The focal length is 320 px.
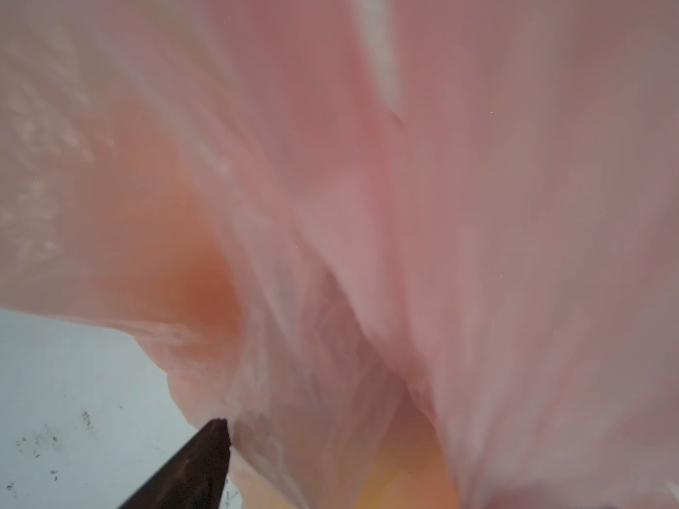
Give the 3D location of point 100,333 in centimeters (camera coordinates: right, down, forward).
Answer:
(-14.9, 4.7, 21.6)

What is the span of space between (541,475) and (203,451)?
0.08m

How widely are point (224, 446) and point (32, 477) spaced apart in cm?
22.4

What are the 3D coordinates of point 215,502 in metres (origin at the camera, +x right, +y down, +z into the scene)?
(-0.033, 0.063, 0.090)

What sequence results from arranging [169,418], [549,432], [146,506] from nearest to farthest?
[146,506]
[549,432]
[169,418]

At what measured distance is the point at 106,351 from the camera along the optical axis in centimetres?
21.6

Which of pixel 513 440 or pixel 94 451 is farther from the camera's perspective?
pixel 94 451

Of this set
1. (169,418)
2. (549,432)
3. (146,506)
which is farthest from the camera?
(169,418)

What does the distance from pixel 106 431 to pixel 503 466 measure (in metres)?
0.24

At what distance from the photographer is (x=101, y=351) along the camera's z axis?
0.22 metres

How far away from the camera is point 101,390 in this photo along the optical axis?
0.712 ft

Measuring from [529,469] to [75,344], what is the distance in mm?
256

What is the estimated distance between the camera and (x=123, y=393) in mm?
216

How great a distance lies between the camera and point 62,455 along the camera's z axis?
0.22 metres

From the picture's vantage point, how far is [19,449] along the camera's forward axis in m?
0.22

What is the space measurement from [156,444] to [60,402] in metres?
0.07

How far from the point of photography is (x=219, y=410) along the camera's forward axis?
0.17 m

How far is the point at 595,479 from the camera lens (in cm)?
11.8

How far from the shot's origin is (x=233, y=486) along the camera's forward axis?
0.691 ft

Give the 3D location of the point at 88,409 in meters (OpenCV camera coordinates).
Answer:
(-0.158, 0.092, 0.218)

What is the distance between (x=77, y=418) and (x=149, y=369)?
0.06 meters

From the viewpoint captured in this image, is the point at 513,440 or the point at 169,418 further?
the point at 169,418

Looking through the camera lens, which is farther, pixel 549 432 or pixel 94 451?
pixel 94 451
